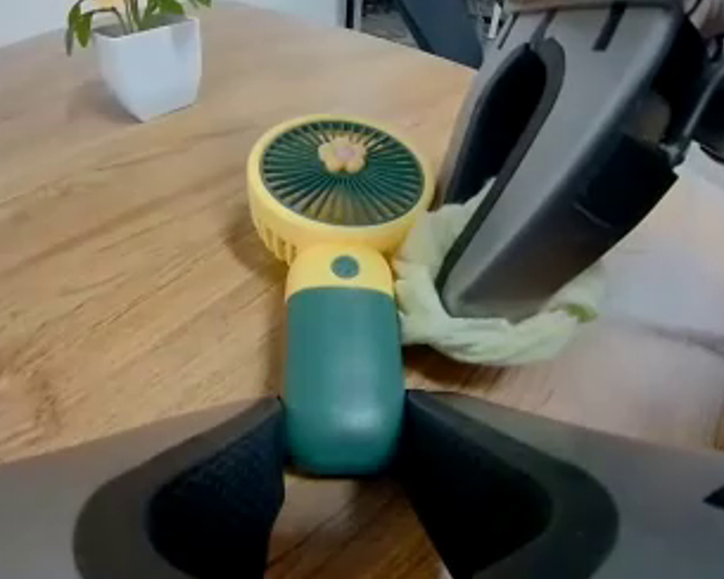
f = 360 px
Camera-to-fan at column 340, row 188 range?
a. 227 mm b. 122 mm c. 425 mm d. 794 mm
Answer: b. 122 mm
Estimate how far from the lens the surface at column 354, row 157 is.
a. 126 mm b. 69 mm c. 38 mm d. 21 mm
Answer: a. 126 mm
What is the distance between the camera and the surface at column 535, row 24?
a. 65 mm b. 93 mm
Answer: b. 93 mm
